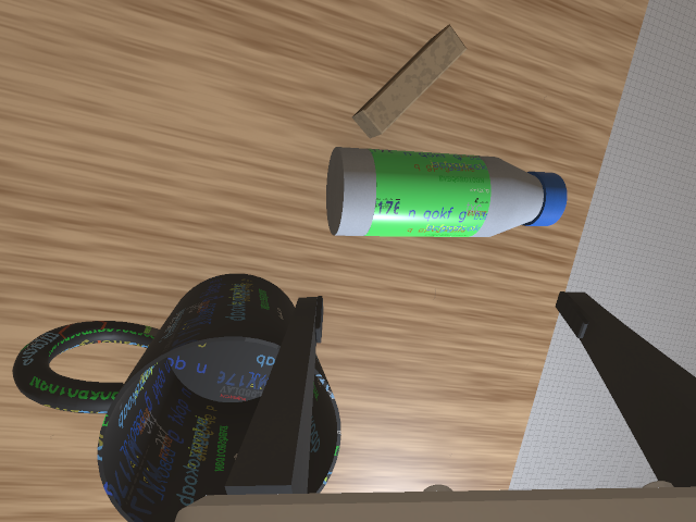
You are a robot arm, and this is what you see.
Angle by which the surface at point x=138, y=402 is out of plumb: 1°
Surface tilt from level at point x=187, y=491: 89°
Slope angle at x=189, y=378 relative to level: 1°
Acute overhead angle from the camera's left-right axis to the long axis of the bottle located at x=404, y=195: 2°
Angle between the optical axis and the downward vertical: 17°
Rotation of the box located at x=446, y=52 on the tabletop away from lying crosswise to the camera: 44°
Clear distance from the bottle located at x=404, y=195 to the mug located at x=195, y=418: 40 mm
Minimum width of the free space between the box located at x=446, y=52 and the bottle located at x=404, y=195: 7 mm
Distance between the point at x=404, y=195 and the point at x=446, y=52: 77 mm
